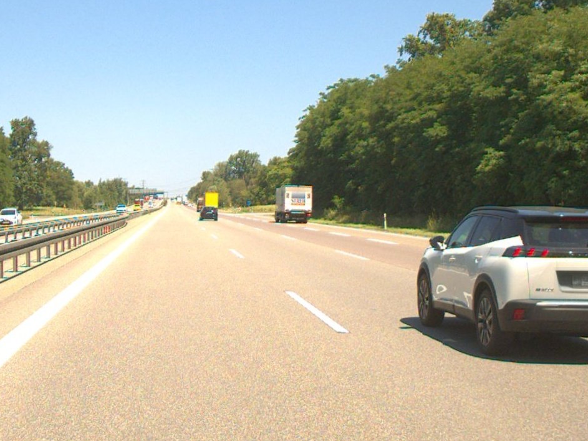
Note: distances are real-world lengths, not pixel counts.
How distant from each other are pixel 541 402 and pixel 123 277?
45.4 ft

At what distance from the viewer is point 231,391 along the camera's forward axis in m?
8.37

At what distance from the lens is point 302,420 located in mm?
7368

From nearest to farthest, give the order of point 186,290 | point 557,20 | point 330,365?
point 330,365 < point 186,290 < point 557,20

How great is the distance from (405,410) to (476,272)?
13.1 ft

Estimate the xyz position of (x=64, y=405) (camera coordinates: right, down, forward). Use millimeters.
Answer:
(-1754, 1346, 7604)

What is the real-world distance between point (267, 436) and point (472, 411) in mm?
1883

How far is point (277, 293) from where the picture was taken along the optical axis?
17.8 m

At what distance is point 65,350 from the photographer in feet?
34.3

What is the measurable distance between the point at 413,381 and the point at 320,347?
7.03ft

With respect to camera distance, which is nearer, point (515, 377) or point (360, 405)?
point (360, 405)

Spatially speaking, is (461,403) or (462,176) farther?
(462,176)

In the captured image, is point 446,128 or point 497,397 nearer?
point 497,397

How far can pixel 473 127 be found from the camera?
71224 millimetres

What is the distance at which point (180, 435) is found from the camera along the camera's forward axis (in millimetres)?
6844

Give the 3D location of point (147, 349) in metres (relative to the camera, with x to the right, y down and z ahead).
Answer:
(-1.57, 1.32, 10.73)

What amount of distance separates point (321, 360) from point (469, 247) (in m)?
2.31

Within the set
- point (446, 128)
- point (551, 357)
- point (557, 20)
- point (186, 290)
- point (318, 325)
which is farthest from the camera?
point (446, 128)

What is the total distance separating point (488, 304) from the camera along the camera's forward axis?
1114 centimetres

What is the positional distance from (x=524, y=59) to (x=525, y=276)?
174ft

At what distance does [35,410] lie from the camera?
24.4 feet

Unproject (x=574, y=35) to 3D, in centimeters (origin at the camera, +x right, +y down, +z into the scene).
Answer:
(1527, -970, 5674)

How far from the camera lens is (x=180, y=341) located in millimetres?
11405
